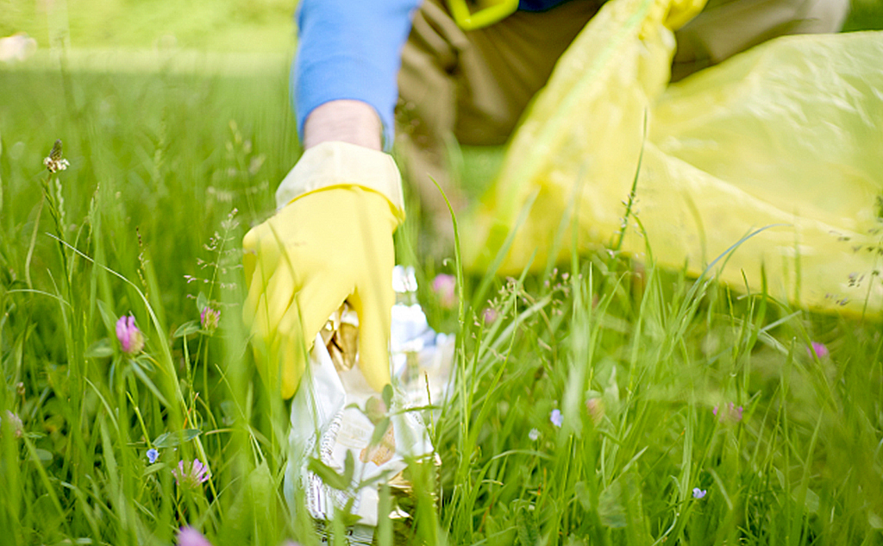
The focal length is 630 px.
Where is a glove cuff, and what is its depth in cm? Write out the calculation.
Position in the image: (343, 173)
Opposite edges: (289, 172), (401, 175)
Size in the image = √((401 - 289)² + (175 - 172)²) = 112 px
True size ≈ 9.7 cm
Depth = focal length × true size / size in the image = 630 × 9.7 / 112 = 54.6 cm
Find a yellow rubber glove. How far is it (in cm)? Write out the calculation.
Position in the image: (324, 266)
Opposite edges: (287, 396), (356, 147)
Size in the image = √((356 - 287)² + (396 - 147)²) = 258 px
True size ≈ 19.9 cm
Depth = focal length × true size / size in the image = 630 × 19.9 / 258 = 48.6 cm
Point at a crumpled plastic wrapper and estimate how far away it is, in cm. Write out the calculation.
Position in the image: (365, 409)
Opposite edges: (328, 520), (412, 271)
Size in the image = √((412 - 328)² + (520 - 271)²) = 263 px
True size ≈ 19.3 cm
Depth = focal length × true size / size in the image = 630 × 19.3 / 263 = 46.2 cm
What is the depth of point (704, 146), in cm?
73.9
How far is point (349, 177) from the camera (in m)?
0.535
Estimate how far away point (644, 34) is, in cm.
69.5
